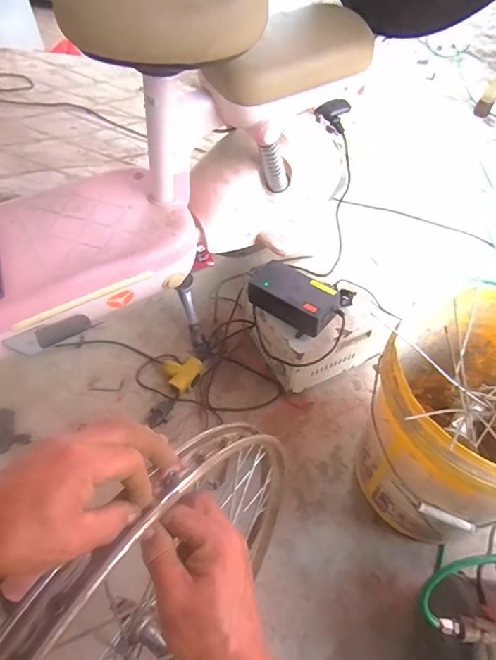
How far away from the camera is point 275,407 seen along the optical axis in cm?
95.8

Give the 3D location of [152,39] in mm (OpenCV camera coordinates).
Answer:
(-122, -371, 554)

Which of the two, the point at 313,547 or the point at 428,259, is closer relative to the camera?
the point at 313,547

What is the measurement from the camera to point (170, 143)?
81.3 cm

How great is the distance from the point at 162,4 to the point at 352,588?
91.3 centimetres

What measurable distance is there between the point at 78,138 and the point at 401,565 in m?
1.56

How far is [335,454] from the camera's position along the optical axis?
89.8 centimetres

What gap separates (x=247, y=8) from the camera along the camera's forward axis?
597mm

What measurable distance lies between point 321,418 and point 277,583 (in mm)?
332

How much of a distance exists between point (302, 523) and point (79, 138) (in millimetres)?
1413

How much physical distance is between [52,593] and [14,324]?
0.58 m

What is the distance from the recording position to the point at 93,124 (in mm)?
1580

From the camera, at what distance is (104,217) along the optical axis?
871 millimetres

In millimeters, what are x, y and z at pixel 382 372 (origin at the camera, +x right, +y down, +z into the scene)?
(196, 62, 634)

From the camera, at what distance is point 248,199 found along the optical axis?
944 millimetres

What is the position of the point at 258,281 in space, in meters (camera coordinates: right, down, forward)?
(0.022, -0.097, 0.862)

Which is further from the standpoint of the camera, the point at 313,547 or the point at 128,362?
the point at 128,362

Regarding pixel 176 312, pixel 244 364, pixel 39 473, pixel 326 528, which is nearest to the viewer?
pixel 39 473

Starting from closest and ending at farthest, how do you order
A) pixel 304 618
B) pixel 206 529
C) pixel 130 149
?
1. pixel 206 529
2. pixel 304 618
3. pixel 130 149

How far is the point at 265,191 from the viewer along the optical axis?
0.96 metres

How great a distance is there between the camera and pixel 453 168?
1721mm

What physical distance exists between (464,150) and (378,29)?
1.25 metres

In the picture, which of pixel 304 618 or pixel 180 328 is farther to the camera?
pixel 180 328
